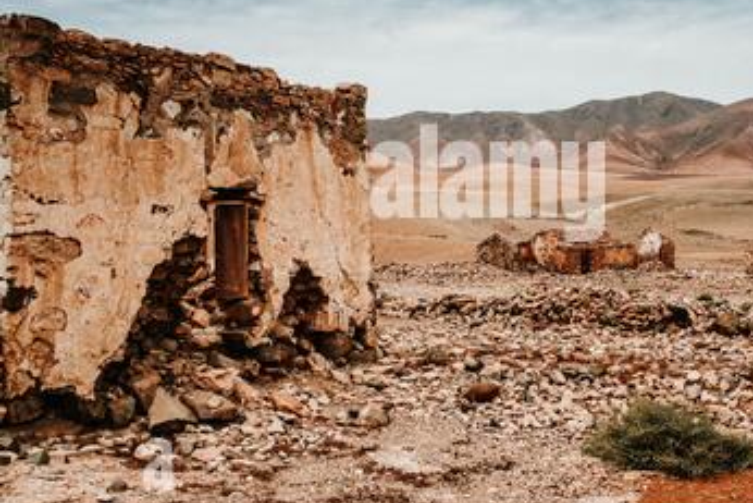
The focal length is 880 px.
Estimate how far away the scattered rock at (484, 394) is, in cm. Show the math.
Endpoints: (462, 391), (501, 393)
Physical span ≈ 36.9 cm
Apparent span = √((501 − 462)² + (393 − 391)²) = 39 px
Depth = focal length × physical span / apparent span = 880 × 36.9 / 39 = 832.6 cm
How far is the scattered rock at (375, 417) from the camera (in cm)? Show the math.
Endpoints: (357, 417), (389, 416)
Physical span ≈ 28.3 cm
Apparent span = √((389 − 357)² + (417 − 416)²) = 32 px
Depth = focal length × physical span / apparent span = 880 × 28.3 / 32 = 778.2 cm
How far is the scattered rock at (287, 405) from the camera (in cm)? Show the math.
Endpoints: (266, 395), (307, 411)
Physical span ≈ 39.0 cm
Apparent span = √((307 − 266)² + (411 − 395)²) = 44 px
Depth = focal length × physical span / apparent span = 880 × 39.0 / 44 = 780.0 cm
